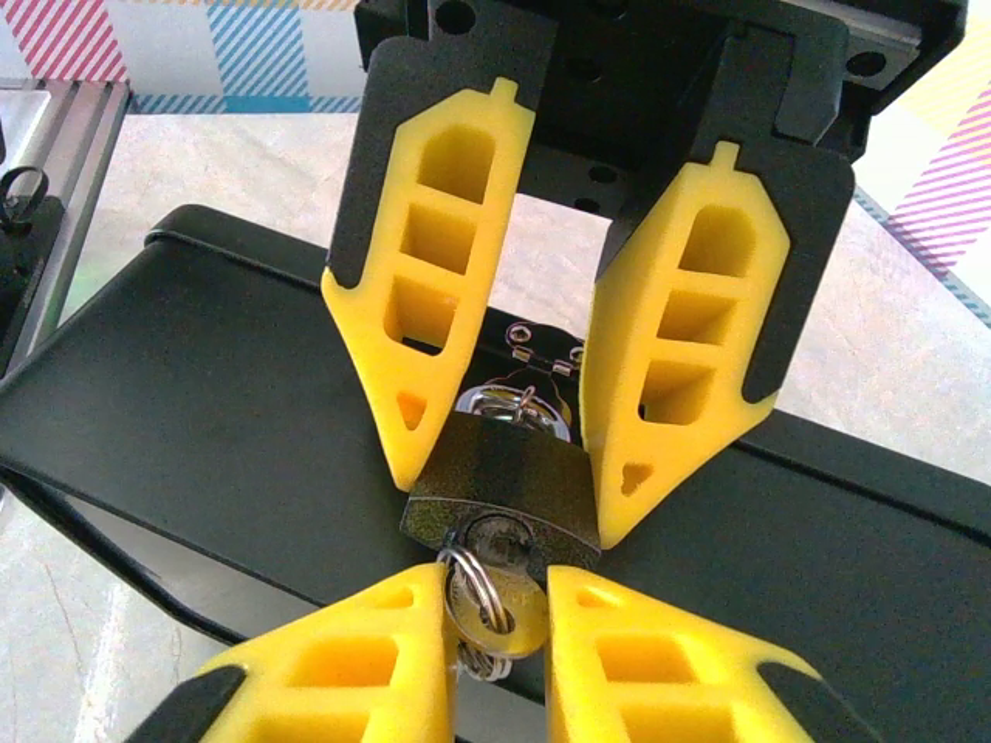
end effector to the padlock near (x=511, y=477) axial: 0.015 m.
